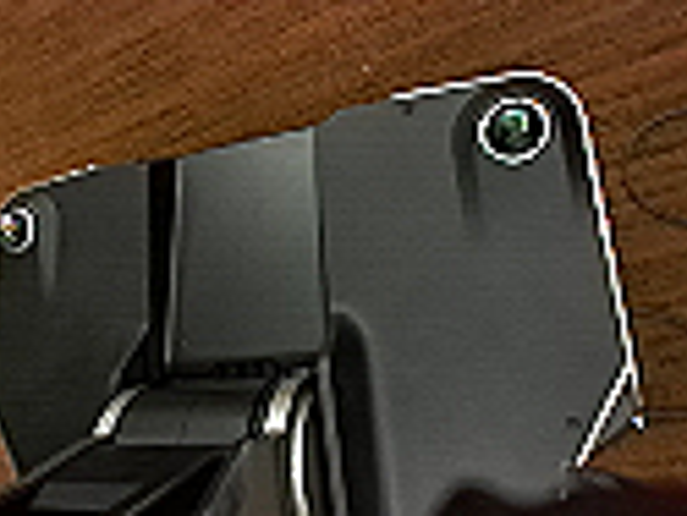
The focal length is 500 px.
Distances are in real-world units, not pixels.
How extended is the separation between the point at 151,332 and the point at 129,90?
0.503 meters

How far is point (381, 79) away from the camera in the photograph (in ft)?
2.254

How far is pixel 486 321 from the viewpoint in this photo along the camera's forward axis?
390 millimetres

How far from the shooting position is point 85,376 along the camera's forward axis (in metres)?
0.503

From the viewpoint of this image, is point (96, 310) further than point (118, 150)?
No

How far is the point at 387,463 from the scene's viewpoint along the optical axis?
386 mm

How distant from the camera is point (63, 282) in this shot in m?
0.527

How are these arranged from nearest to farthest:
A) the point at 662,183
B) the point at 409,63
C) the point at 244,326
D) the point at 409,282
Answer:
the point at 409,282, the point at 244,326, the point at 662,183, the point at 409,63

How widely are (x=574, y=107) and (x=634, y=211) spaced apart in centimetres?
28.6

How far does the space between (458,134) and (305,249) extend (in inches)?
6.80

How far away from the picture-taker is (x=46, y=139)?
0.839 meters

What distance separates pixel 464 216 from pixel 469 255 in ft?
0.104

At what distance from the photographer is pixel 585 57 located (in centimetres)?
61.5

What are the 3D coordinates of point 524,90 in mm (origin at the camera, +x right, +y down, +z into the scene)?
(144, -133, 398)

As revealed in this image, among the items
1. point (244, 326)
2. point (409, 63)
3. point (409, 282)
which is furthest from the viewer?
point (409, 63)

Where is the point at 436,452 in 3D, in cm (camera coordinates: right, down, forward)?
(7.1, 15.0, 38.2)

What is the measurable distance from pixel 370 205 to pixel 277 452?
0.211m

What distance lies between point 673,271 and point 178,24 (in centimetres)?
77.8

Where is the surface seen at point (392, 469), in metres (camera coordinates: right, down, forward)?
(0.038, 0.164, 0.384)

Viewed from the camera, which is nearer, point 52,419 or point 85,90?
point 52,419

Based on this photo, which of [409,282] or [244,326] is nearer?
[409,282]

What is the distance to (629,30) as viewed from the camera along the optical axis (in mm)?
591

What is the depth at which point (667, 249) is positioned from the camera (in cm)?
59.6
